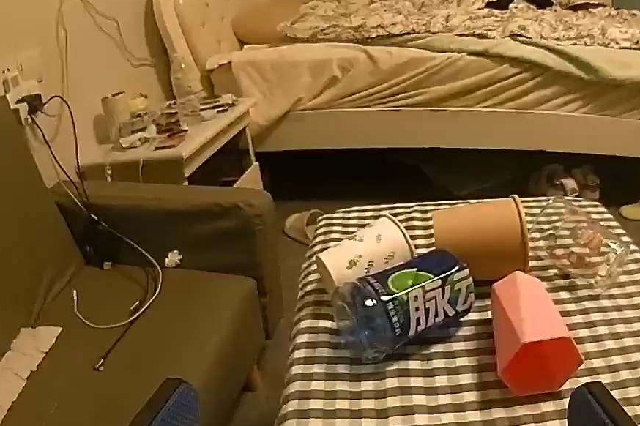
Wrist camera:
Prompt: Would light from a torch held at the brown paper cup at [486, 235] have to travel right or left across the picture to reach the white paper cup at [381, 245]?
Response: left

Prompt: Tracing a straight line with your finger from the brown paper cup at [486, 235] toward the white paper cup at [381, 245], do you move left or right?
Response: left

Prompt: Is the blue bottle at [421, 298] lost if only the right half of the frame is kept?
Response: no

